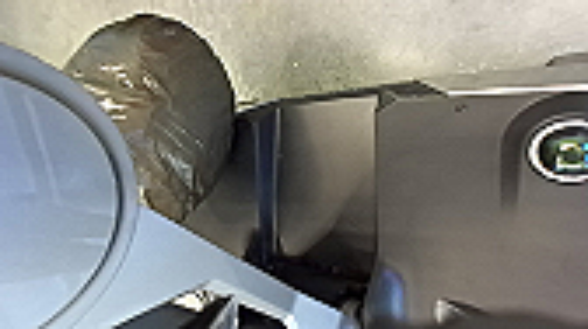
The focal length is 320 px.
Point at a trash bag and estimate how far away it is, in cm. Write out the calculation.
Location: (145, 64)
Edge pixels: (116, 23), (213, 181)
Apparent size = √((213 - 116)² + (181 - 23)²) = 185 px
Real size ≈ 22.6 cm
Depth = focal length × real size / apparent size = 320 × 22.6 / 185 = 39.1 cm
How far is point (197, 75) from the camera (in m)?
0.40
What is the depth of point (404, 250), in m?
0.36
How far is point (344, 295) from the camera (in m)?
0.40
